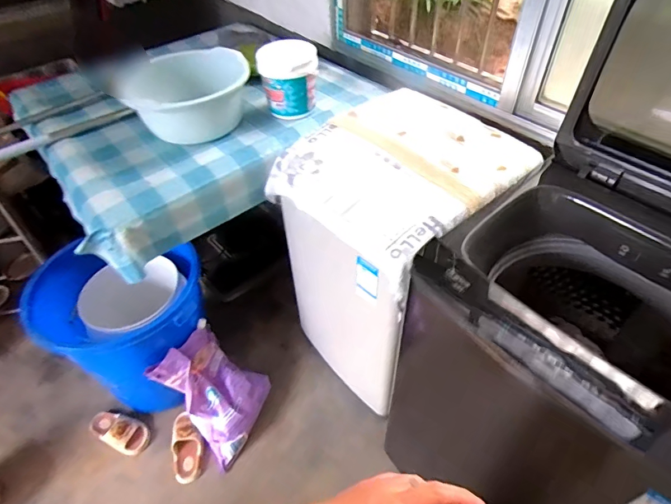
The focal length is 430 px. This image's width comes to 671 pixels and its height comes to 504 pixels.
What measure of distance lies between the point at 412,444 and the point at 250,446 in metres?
0.548

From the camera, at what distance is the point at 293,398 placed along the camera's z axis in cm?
154.2

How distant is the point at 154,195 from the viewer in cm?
105.4

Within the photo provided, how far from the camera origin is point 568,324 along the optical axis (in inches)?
44.50

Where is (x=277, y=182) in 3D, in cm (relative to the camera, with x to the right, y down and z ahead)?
(-15.3, -18.2, 112.1)

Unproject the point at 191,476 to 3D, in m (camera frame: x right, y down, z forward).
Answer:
(-0.454, 0.705, 1.369)

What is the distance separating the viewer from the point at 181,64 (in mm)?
1278

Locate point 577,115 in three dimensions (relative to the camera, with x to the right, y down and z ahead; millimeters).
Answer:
(498, -281, 873)

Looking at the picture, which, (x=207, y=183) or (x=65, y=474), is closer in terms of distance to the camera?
(x=207, y=183)

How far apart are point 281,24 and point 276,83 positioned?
3.311 feet

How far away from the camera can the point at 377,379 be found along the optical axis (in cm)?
137.5

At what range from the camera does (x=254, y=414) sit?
140.0 cm

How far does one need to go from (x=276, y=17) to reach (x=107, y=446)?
189.6 cm

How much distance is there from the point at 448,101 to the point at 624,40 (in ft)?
1.411

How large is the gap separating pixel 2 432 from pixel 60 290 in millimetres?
498

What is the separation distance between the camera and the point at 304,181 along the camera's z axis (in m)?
1.056

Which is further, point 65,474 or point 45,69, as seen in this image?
point 45,69

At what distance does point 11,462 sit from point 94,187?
0.910m

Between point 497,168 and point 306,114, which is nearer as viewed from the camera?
point 497,168

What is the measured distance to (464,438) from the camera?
119.4 centimetres

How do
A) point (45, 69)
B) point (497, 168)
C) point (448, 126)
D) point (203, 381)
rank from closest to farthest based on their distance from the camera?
point (497, 168)
point (448, 126)
point (203, 381)
point (45, 69)

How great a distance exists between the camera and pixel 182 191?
1080 mm

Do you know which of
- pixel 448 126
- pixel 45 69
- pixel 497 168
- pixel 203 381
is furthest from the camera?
pixel 45 69
